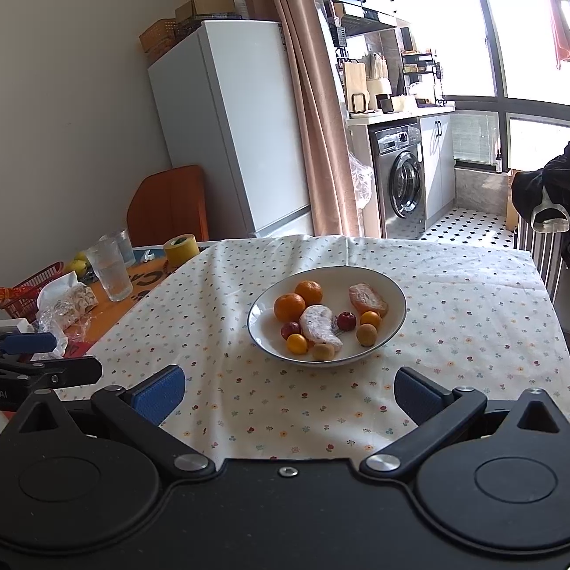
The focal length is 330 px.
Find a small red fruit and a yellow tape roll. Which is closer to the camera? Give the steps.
Small red fruit: at (289, 329), depth ≈ 41.8 cm
Yellow tape roll: at (179, 248), depth ≈ 73.1 cm
Depths: 41.8 < 73.1
Closer: small red fruit
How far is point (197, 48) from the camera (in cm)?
93.2
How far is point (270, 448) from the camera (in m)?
0.303
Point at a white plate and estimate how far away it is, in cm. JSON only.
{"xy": [335, 279], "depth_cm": 50.0}
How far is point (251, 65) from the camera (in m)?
1.040
